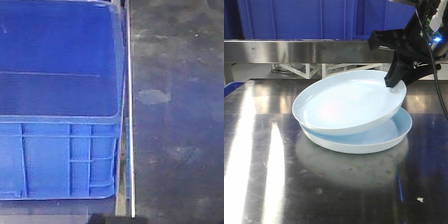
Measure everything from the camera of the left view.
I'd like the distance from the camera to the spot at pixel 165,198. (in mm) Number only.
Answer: 328
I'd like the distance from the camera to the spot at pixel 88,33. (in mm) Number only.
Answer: 991
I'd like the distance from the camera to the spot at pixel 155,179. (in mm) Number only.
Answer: 339
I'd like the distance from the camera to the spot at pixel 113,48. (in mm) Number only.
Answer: 991
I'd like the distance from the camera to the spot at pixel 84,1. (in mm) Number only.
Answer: 955
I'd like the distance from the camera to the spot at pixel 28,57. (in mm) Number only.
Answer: 1019
